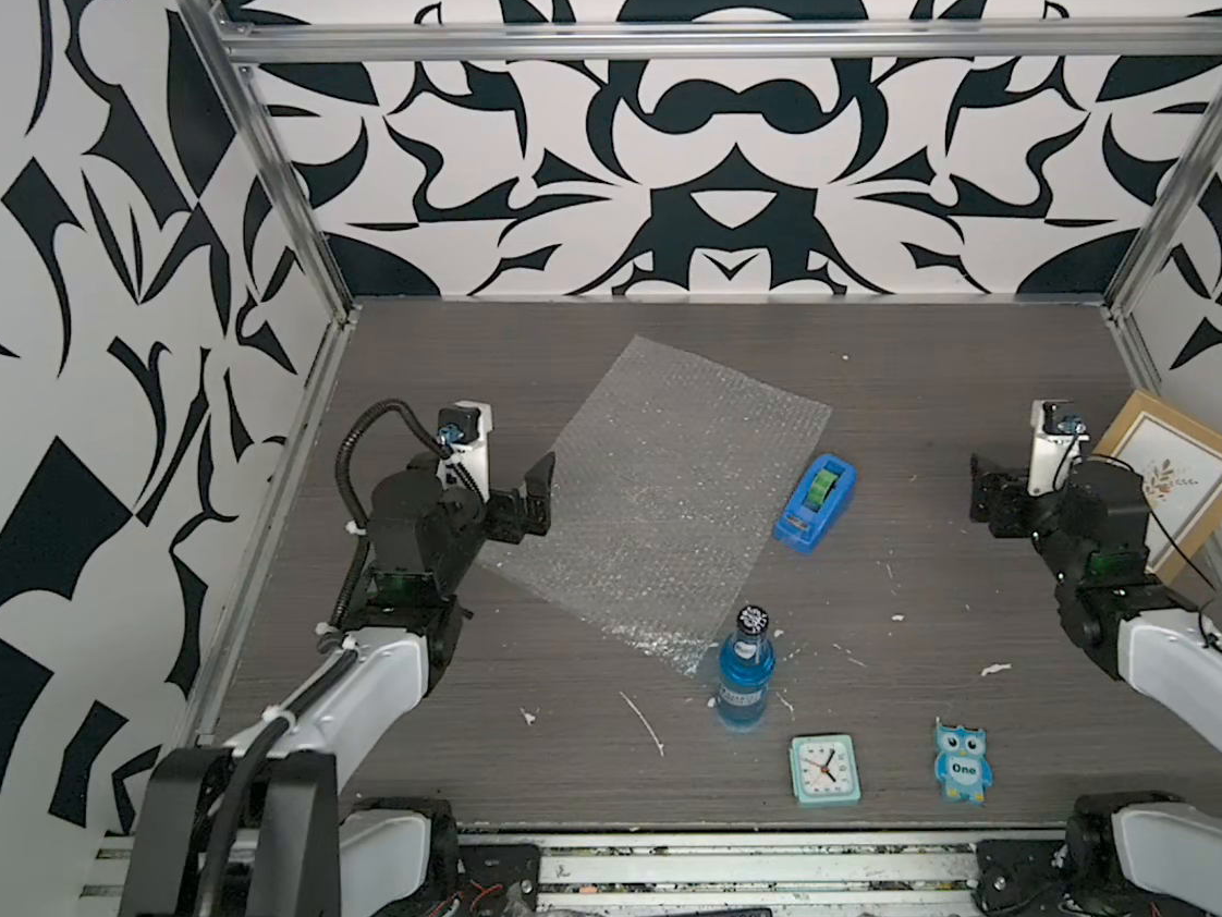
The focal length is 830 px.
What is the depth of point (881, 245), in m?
1.200
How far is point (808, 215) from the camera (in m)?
1.161
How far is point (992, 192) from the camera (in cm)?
114.2
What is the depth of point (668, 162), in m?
1.093
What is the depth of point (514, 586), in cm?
94.2
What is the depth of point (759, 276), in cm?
124.4
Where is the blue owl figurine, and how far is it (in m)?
(965, 771), 0.810 m
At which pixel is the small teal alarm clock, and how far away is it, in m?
(825, 770), 0.802 m
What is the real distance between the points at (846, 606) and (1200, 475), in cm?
40.6
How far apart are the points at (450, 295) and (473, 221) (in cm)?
15.7
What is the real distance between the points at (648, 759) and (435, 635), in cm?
30.2
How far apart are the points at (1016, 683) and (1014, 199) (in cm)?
64.3
